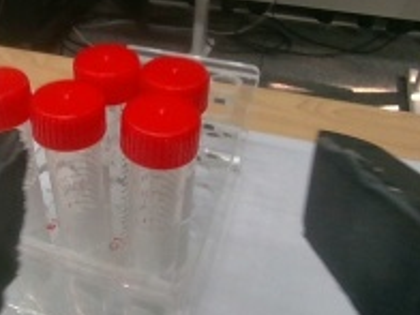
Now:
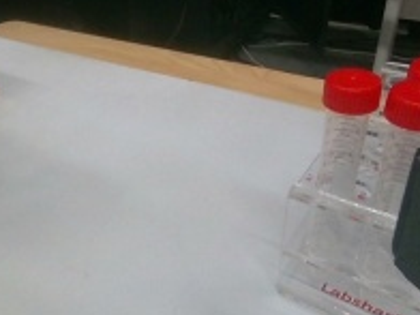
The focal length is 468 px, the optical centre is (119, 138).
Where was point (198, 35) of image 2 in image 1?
[22, 17]
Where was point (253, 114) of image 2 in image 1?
hidden
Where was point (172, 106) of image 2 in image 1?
out of view
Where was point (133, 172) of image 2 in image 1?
out of view
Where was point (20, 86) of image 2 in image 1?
out of view
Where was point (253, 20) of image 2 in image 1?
out of view
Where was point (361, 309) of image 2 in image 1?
out of view
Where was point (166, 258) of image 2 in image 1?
out of view
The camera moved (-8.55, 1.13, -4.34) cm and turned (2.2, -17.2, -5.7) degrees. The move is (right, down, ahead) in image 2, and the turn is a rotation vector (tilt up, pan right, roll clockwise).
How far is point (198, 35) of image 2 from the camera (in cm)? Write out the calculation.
Match in image 1: (22, 17)
Lens distortion: small
Without the rotation = (22, 17) rotated by (-2.2, 17.2, 5.7) degrees = (175, 36)
Parallax in x = 175 - 198 = -23 px
Pixels from centre = 175 - 119 = 56 px
Depth = (focal length * move right - pixels from centre * move ahead) / parallax = (468 * (-8.55) - 56 * (-4.34)) / (-23) = (-4001.4 - (-243.04)) / (-23) = -3758.36 / (-23) = 163.4 cm
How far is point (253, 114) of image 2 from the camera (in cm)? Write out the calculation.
Match in image 1: hidden, so can't triangulate
Depth by eye ≈ 40.4 cm
